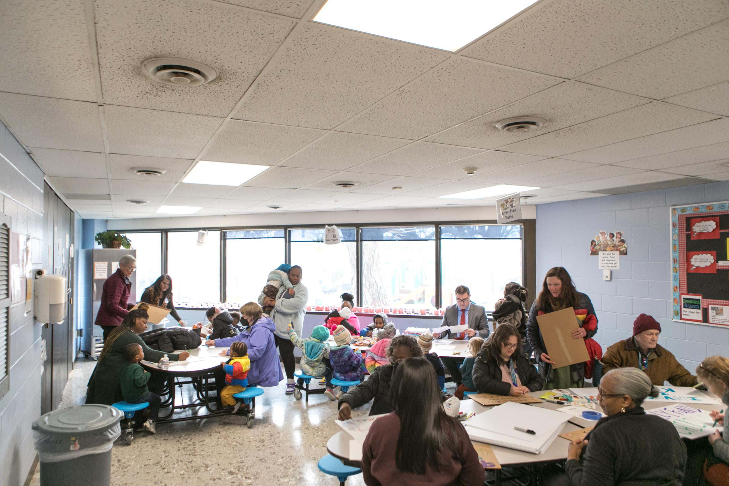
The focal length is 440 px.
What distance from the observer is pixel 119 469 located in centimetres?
347

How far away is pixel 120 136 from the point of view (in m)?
2.70

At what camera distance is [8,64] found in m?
1.63

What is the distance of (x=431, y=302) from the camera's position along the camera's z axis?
7.27 m

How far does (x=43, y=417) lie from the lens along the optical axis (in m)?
2.70

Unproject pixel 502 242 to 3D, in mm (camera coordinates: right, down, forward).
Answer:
(2156, -9, 6961)

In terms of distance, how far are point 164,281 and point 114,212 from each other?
119 inches

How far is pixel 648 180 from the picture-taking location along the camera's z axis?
4.37 metres

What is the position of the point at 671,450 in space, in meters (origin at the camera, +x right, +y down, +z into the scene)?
(1.22, 0.83, 1.77)

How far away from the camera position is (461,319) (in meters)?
5.45

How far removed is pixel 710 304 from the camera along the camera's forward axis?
177 inches

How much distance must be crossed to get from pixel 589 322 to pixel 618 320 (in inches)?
97.7

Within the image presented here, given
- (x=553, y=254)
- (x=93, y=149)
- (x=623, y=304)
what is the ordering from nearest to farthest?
(x=93, y=149)
(x=623, y=304)
(x=553, y=254)

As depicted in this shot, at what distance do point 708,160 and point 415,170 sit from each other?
228cm

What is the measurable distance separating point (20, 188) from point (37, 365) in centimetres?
152

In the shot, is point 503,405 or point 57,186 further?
point 57,186

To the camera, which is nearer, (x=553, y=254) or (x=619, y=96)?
(x=619, y=96)

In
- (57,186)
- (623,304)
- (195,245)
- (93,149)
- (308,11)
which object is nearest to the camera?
(308,11)

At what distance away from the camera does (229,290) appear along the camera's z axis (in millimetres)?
8609

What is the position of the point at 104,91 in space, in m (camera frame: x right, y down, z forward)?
(-1.14, -0.66, 1.95)

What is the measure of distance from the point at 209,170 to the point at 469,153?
7.20ft

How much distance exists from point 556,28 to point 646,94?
0.90 m

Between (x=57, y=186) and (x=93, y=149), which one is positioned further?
(x=57, y=186)
